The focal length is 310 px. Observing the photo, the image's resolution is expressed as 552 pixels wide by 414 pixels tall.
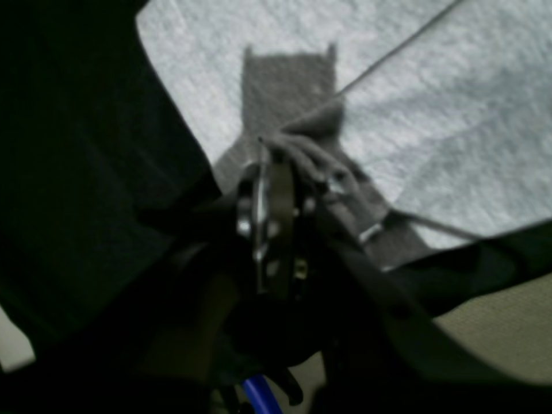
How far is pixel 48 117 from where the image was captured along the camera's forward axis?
8.23 inches

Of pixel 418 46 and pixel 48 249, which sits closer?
pixel 418 46

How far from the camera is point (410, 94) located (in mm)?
127

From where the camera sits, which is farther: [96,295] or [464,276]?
[96,295]

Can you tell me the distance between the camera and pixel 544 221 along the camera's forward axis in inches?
5.10

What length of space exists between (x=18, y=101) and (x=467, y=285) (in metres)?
0.299

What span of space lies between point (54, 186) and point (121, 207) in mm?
61

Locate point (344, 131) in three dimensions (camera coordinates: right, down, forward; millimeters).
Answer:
(29, -32, 133)

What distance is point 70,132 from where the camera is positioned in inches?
8.14

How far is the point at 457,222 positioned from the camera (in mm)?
141

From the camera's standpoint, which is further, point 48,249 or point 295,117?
point 48,249

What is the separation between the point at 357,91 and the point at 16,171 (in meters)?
0.255

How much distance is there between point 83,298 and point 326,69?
0.258 metres

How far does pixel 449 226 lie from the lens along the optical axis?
0.143 metres

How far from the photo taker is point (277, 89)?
5.92 inches

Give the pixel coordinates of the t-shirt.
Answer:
(475, 126)

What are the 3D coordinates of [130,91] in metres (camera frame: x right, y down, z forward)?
(-0.084, -0.067, 0.180)

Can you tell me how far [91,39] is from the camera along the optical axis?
0.588 ft
